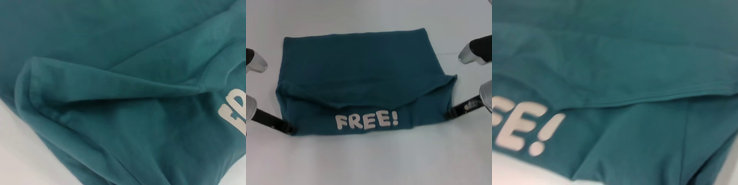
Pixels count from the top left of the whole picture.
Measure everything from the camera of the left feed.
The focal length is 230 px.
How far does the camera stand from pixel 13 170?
19.2cm

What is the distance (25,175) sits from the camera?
193mm

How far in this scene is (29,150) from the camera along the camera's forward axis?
0.202m

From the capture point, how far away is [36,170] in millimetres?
196

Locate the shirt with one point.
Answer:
(115, 88)

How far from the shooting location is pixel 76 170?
0.665 feet

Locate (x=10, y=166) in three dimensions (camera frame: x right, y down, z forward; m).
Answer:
(-0.090, 0.059, 0.193)

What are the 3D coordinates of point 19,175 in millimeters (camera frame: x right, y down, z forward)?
(-82, 66, 192)

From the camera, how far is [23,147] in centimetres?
20.1

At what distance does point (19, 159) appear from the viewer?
197 millimetres

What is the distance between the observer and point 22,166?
195mm
